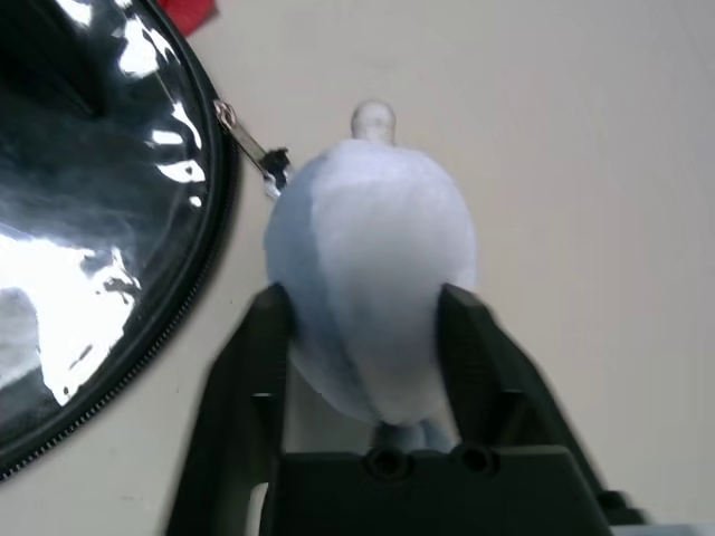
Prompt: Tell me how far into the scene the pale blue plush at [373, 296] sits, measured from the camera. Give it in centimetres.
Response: 11.8 cm or so.

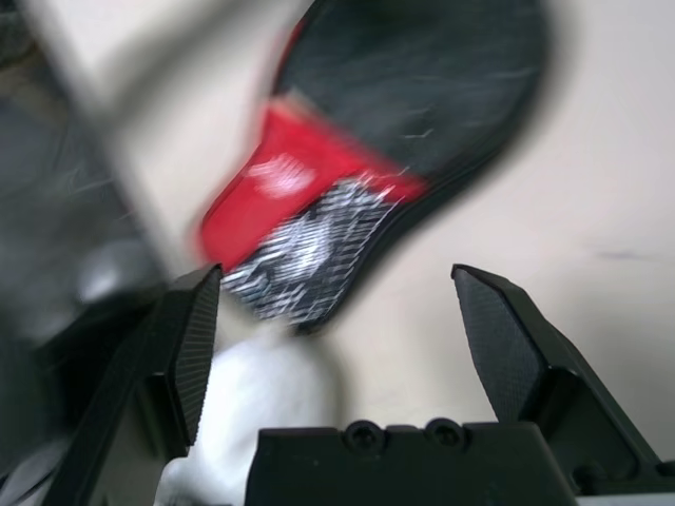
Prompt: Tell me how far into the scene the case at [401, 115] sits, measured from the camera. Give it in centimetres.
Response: 28.1 cm or so.

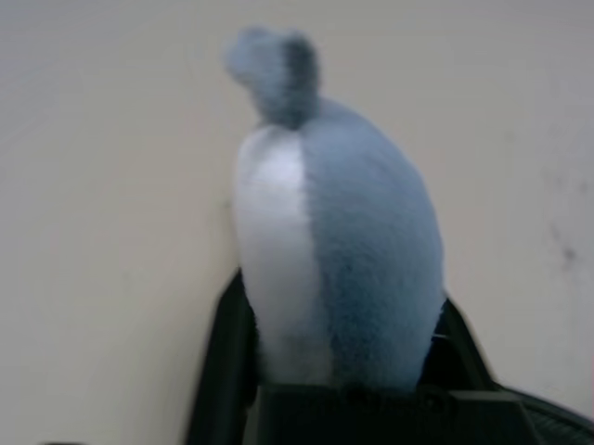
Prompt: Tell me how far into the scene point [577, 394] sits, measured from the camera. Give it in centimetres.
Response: 14.8 cm or so.

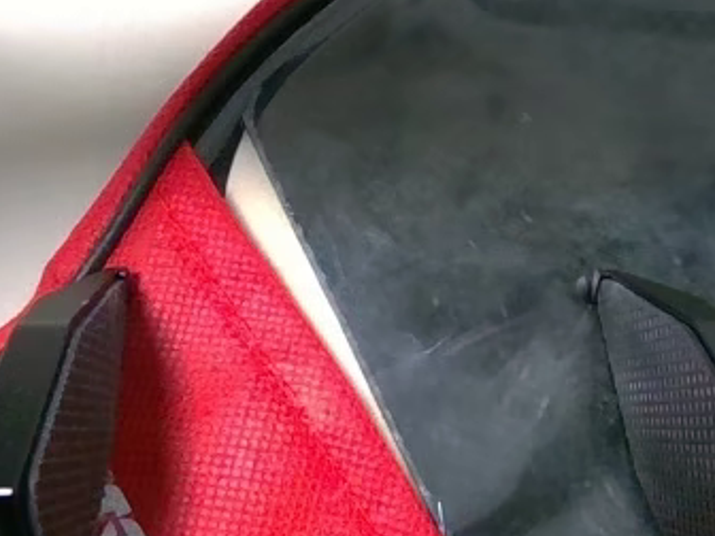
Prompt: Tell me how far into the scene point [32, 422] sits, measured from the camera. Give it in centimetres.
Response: 8.7 cm or so.

